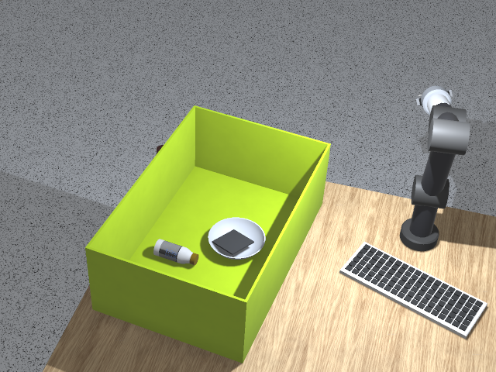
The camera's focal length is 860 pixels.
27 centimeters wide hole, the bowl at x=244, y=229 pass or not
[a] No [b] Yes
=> [b] Yes
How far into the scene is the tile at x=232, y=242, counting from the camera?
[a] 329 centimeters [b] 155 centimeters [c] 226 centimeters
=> [c] 226 centimeters
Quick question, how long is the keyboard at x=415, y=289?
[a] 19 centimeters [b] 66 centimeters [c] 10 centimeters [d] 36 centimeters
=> [d] 36 centimeters
